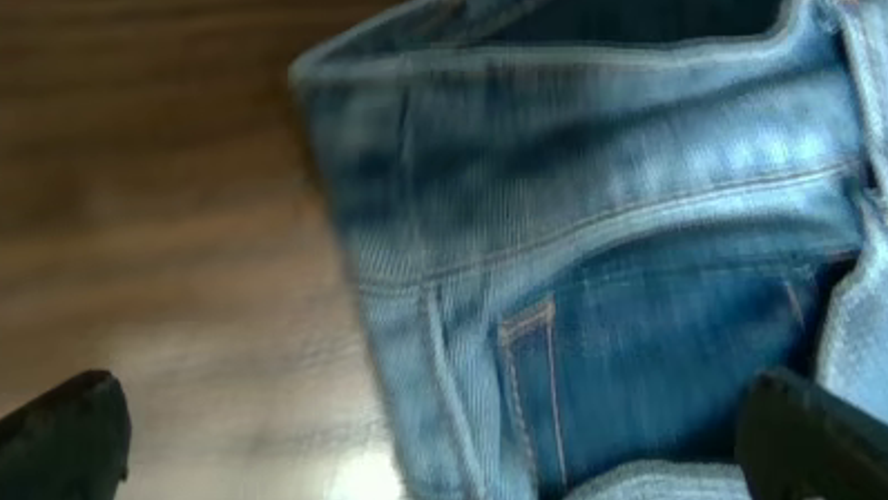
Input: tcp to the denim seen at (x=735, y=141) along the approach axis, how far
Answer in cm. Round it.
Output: 5 centimetres.
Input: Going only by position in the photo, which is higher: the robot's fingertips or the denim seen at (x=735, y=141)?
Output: The denim seen at (x=735, y=141).
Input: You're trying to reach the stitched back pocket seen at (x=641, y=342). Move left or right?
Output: Right.
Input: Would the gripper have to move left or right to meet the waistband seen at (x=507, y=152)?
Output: Right.
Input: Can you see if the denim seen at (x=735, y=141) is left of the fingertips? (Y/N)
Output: N.
